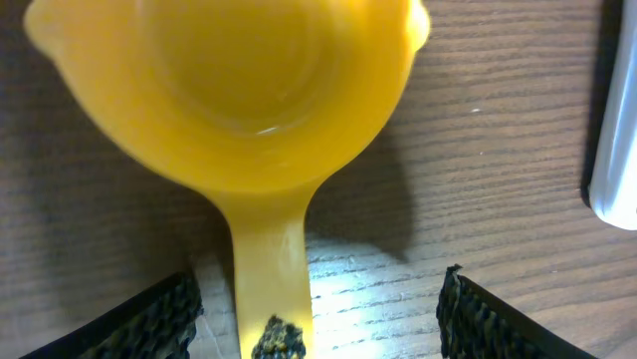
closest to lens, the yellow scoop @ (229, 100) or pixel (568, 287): The yellow scoop @ (229, 100)
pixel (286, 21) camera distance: 0.086 m
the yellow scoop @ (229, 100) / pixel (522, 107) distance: 0.096 m
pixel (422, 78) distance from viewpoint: 0.099 m
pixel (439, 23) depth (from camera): 0.097 m
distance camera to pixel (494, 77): 0.105 m
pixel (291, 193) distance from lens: 0.068 m
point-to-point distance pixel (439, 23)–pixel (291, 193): 0.071 m
